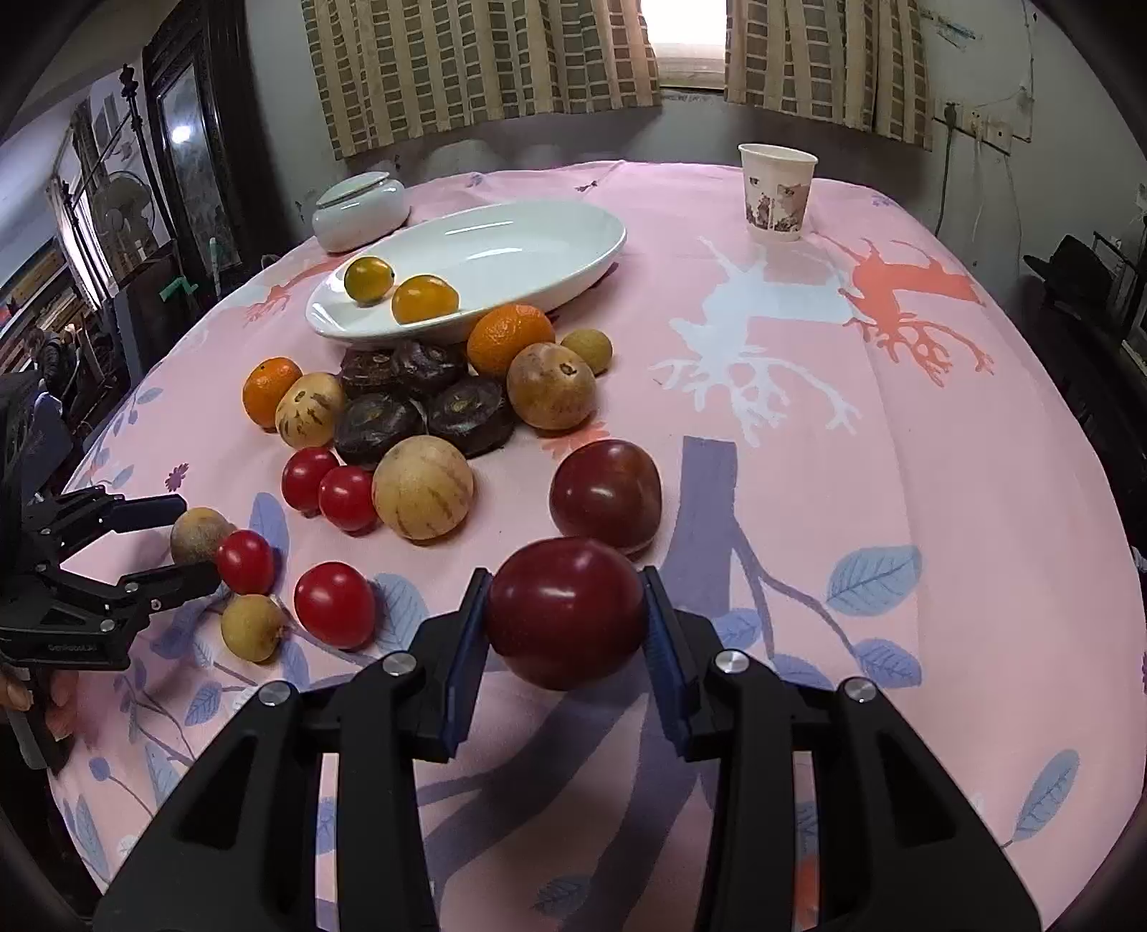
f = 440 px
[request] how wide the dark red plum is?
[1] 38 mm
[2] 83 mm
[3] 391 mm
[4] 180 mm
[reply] [1]
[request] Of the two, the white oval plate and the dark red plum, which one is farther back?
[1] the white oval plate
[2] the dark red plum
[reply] [1]
